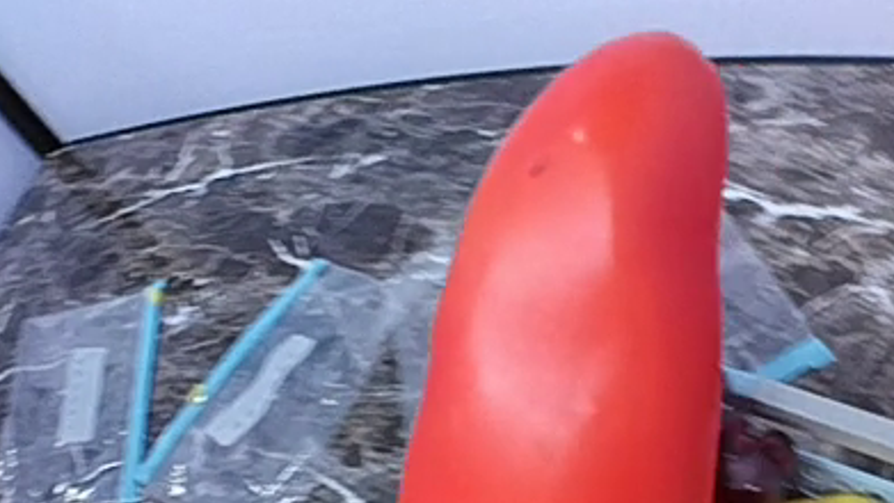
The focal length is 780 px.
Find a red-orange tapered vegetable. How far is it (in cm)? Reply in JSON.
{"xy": [561, 458], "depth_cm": 5.8}
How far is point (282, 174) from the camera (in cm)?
62.6
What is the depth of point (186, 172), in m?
0.69
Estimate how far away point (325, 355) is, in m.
0.49
